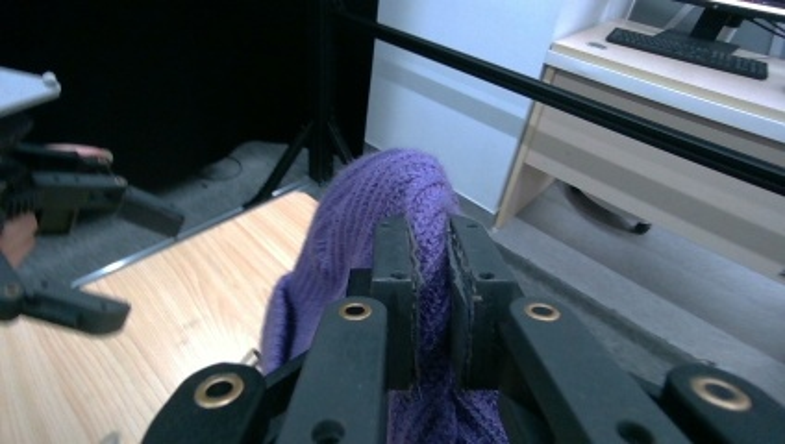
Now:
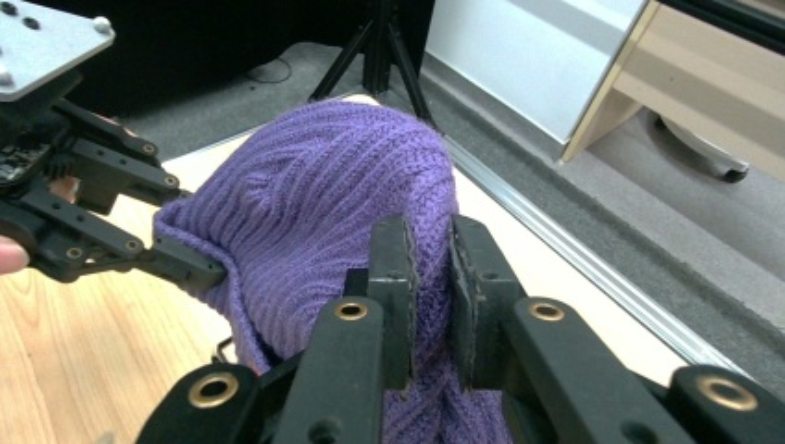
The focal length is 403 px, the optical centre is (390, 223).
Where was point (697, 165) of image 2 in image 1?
[611, 222]
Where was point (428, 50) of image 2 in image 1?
[367, 141]
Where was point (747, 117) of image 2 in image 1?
[630, 180]
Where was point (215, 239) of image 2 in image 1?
moved
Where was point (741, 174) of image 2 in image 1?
[646, 226]
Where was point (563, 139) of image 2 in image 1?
[493, 209]
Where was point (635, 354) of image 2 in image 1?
hidden
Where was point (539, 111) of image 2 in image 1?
[469, 187]
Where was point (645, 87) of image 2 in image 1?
[550, 162]
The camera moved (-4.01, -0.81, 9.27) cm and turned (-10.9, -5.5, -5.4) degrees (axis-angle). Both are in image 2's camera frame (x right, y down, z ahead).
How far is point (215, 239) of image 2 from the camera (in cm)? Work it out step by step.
In image 1: it moved, so can't triangulate
Depth ≈ 19.9 cm
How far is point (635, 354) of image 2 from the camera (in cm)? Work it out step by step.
In image 1: hidden, so can't triangulate
Depth ≈ 39.7 cm
